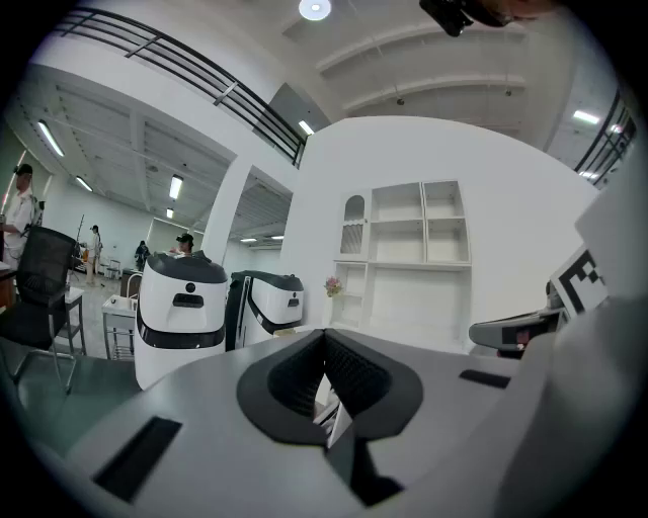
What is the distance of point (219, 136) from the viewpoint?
1.276 meters

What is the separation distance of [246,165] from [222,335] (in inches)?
73.31

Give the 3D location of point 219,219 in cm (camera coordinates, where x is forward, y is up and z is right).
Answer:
(141.4, 42.0, -109.6)

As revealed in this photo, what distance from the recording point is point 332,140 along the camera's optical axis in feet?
6.777

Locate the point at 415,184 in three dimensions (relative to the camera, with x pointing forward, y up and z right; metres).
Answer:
(1.012, 0.575, 0.718)

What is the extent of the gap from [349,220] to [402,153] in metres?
1.006

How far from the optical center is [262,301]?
46.10 inches

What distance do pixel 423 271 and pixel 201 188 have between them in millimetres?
3878

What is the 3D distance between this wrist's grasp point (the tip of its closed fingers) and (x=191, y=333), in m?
0.964

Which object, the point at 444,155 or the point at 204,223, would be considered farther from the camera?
the point at 204,223

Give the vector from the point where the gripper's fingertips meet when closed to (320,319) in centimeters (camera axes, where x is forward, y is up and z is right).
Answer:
(136.5, -55.7, -3.3)

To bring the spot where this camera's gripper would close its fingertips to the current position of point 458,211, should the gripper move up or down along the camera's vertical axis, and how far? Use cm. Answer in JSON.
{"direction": "up", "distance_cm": 40.7}

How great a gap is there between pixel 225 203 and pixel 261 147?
1015 millimetres

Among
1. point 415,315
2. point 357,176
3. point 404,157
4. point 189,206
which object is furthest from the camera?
point 189,206

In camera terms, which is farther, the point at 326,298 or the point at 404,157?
the point at 404,157

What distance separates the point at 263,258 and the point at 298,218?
4.556 metres

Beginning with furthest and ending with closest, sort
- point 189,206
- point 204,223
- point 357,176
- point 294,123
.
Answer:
point 204,223
point 189,206
point 294,123
point 357,176

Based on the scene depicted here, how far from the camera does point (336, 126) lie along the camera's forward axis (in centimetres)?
212.1

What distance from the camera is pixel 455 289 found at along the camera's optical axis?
35.43 inches

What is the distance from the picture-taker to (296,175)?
2.317 metres

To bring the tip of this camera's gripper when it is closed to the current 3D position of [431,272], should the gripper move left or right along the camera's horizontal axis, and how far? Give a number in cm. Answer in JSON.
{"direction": "right", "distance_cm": 82.7}

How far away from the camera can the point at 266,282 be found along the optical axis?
120.9 centimetres

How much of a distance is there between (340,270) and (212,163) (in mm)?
2615

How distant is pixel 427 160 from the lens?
115.4 cm

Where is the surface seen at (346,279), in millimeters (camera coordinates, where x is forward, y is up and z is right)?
(1420, -200, 225)

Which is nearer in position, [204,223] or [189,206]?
[189,206]

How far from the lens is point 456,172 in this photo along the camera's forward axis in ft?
3.231
